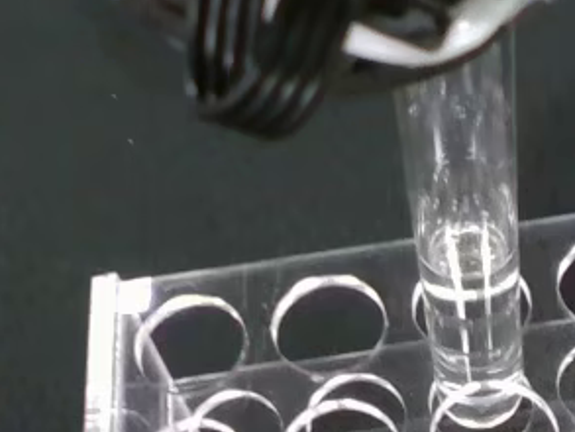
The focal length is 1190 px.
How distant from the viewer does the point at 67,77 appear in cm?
35.2

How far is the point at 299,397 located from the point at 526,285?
48 mm

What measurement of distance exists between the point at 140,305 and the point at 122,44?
0.164 metres

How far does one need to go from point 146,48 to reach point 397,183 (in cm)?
9.4

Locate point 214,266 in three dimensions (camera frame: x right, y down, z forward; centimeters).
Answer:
(-1.8, 1.3, 30.1)

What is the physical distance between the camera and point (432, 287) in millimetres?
189

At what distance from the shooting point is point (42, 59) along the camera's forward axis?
0.359 meters

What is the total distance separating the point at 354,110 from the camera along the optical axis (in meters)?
0.324

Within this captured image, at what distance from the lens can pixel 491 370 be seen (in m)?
0.203

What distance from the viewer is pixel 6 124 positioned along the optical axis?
1.133 feet

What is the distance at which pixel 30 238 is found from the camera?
317 mm

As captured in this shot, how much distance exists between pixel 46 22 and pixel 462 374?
0.213m

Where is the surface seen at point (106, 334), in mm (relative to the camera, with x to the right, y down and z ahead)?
(-31, 20, 204)

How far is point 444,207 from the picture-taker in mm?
173
